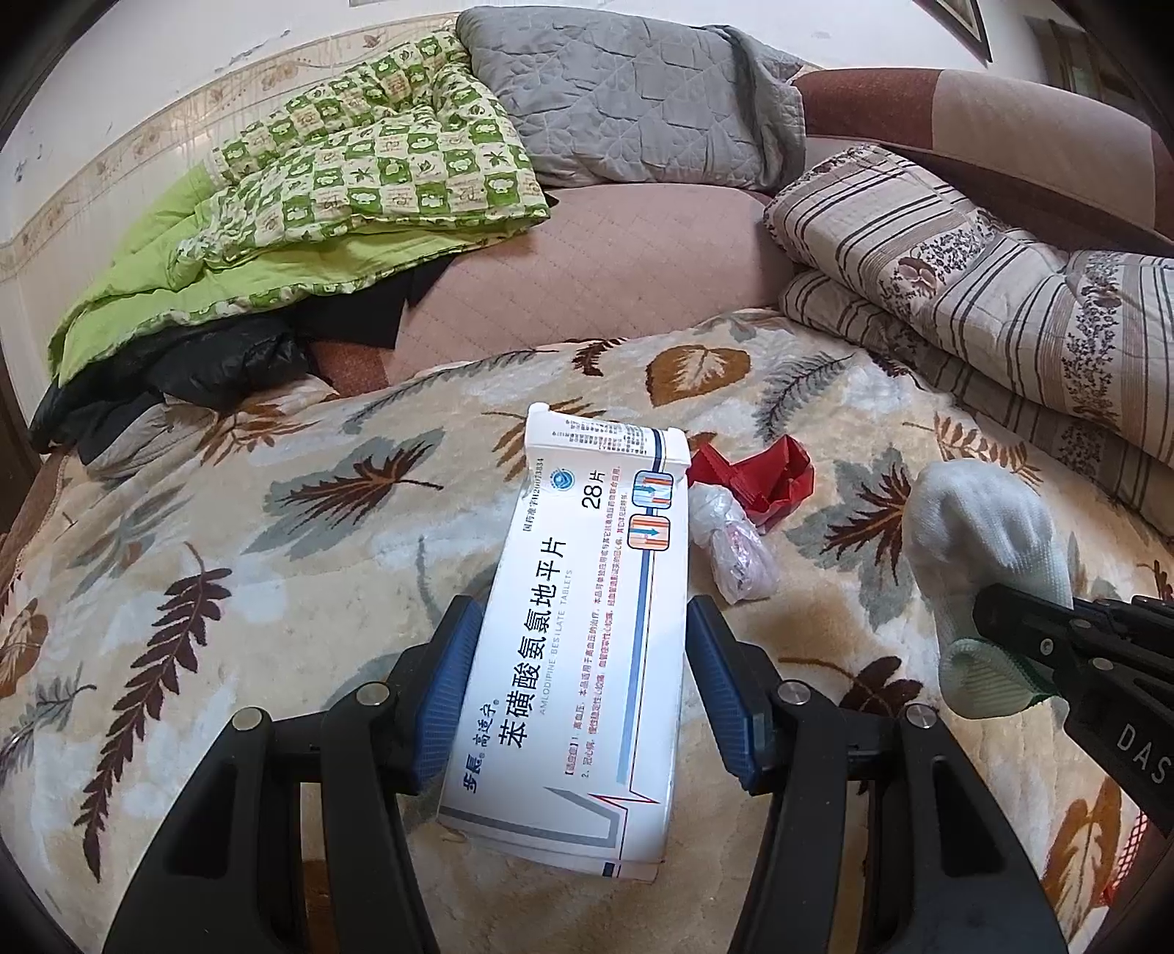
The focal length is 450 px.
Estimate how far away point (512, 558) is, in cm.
11.7
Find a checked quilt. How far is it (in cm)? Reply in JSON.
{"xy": [382, 169], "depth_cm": 37.7}
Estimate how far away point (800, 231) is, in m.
0.49
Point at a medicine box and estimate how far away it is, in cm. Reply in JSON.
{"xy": [588, 632], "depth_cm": 10.4}
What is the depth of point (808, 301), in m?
0.54
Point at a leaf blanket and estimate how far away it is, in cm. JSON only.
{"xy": [294, 588], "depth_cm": 21.6}
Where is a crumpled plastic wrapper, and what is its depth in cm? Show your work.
Pixel: (731, 547)
Edges: (706, 555), (755, 527)
Apparent size = √((755 − 706)² + (555 − 527)²) = 56 px
Physical size ≈ 2.7 cm
Depth = focal length × physical size / apparent size = 450 × 2.7 / 56 = 21.7 cm
